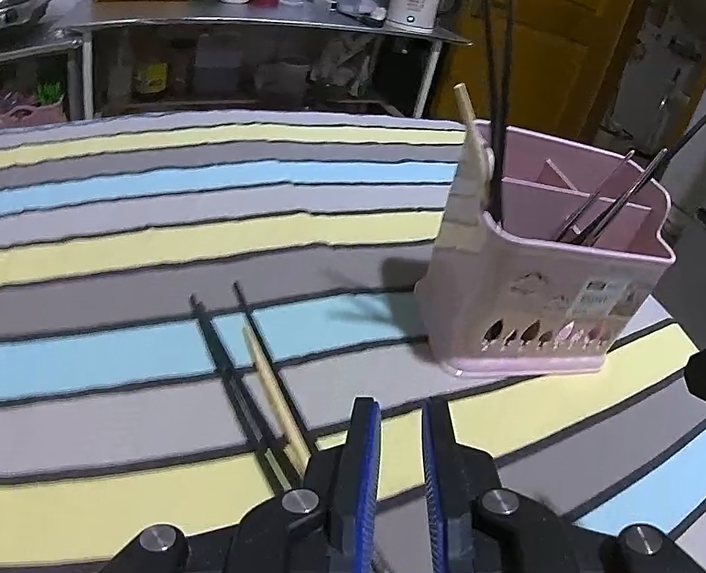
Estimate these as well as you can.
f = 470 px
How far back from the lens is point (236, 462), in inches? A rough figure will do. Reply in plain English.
Looking through the camera, point (236, 462) is about 9 in away.
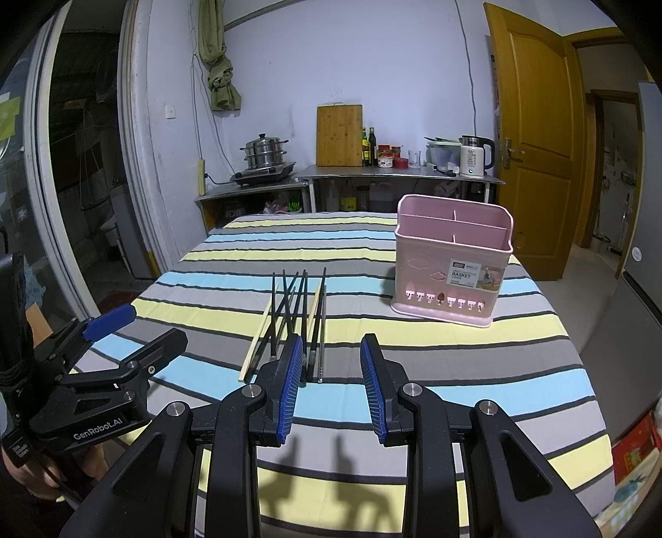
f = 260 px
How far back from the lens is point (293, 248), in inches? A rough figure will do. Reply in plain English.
Looking through the camera, point (293, 248) is about 21 in away.
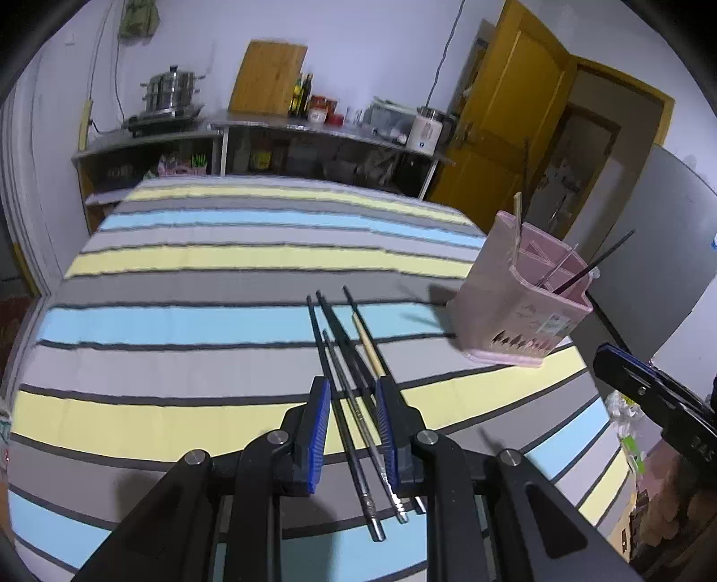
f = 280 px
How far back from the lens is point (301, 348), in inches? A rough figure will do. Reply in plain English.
Looking through the camera, point (301, 348) is about 9 in away.
